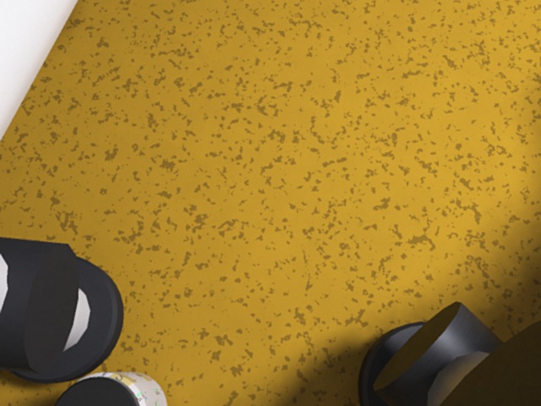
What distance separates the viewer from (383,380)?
437 millimetres

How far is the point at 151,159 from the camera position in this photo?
2.066 feet

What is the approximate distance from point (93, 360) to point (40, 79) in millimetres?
352

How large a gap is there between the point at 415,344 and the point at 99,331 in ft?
1.007

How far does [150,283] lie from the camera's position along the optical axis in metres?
0.586

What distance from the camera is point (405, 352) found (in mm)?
456

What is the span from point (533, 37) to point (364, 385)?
491 millimetres

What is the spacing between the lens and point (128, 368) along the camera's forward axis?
56.0 centimetres

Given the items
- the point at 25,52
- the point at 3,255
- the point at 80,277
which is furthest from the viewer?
the point at 80,277

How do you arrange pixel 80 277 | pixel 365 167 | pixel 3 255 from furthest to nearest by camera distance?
pixel 365 167 > pixel 80 277 > pixel 3 255

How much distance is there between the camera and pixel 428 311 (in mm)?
582

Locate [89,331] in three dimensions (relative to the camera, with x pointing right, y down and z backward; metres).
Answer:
(-0.182, 0.130, -0.536)

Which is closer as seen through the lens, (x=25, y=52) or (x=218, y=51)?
(x=25, y=52)

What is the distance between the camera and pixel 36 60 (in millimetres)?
334

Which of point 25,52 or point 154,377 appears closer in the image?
point 25,52

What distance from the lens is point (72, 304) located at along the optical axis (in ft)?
1.465

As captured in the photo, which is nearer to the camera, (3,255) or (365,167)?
(3,255)

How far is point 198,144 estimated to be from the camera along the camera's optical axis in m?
0.636

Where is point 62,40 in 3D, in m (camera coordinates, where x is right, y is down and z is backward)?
(-0.264, -0.206, -0.676)

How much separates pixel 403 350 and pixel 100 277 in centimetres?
31.0

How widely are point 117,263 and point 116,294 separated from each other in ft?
0.154

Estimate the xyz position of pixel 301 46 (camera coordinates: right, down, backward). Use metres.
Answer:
(0.039, -0.198, -0.678)

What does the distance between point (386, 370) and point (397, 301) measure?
0.453ft
